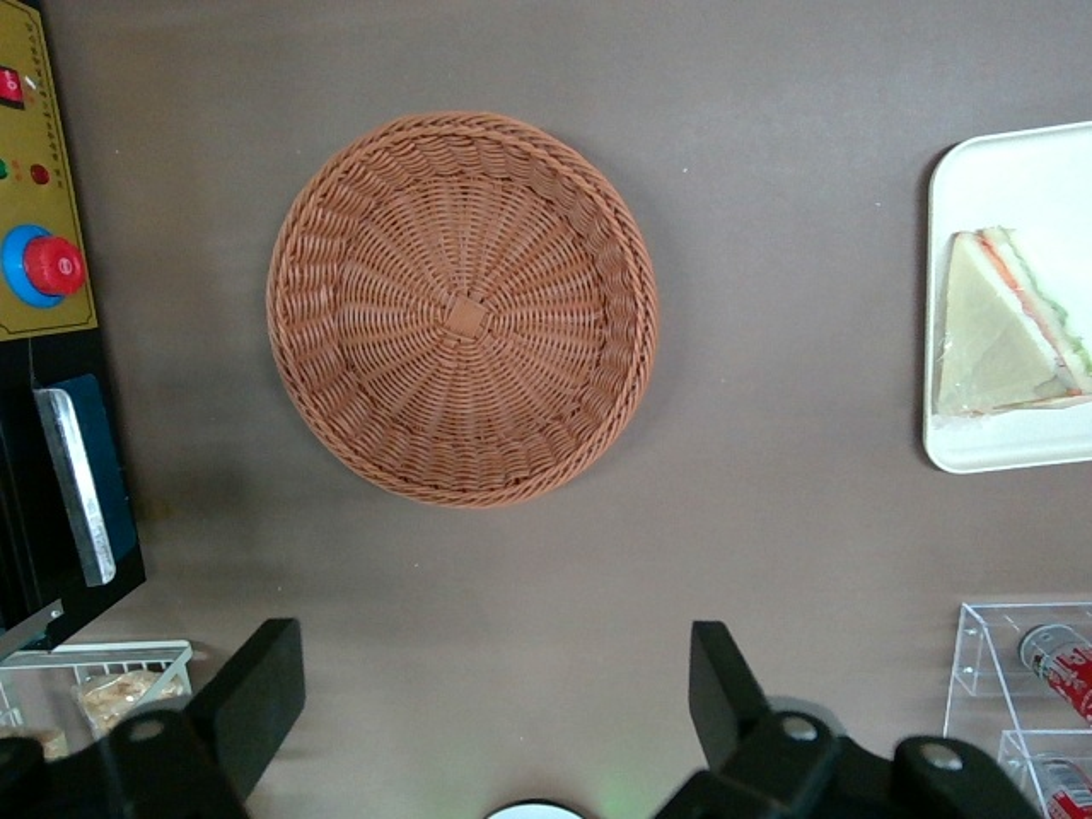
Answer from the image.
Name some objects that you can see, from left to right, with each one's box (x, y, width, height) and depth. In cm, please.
black and yellow machine: [0, 0, 145, 657]; 49.9 cm
white plastic basket: [0, 640, 193, 111]; 66.2 cm
packaged bread: [73, 671, 113, 66]; 61.9 cm
brown wicker basket: [268, 113, 389, 394]; 52.7 cm
white rectangular tray: [923, 123, 169, 350]; 49.5 cm
wrapped triangle sandwich: [935, 227, 157, 188]; 47.7 cm
clear acrylic rack: [944, 602, 148, 214]; 62.1 cm

